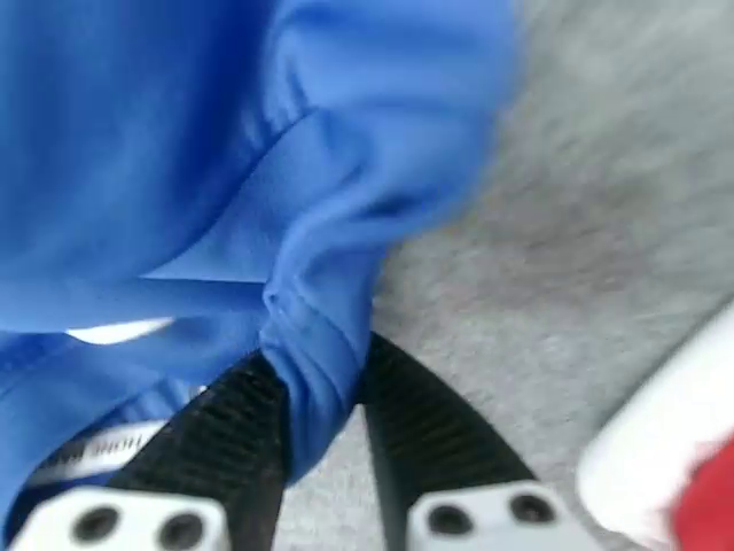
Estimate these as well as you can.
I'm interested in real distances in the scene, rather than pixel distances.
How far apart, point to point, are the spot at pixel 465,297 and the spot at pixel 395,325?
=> 2.0 cm
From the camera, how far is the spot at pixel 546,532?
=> 7.2 cm
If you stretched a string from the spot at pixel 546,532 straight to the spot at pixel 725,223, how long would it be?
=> 7.7 cm
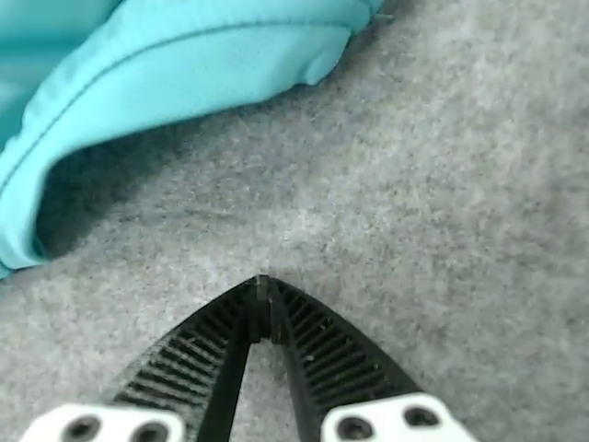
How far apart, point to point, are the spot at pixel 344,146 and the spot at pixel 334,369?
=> 6.2 cm
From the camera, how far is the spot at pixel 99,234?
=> 13.5 cm
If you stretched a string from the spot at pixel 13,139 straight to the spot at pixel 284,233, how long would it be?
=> 7.9 cm
